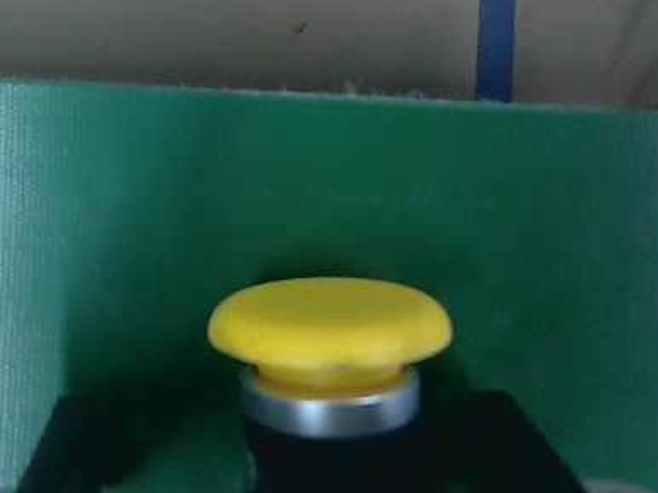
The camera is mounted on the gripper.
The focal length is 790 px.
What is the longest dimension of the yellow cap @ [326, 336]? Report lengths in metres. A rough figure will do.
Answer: 0.04 metres
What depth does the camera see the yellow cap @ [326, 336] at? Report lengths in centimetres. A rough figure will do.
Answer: 12 centimetres
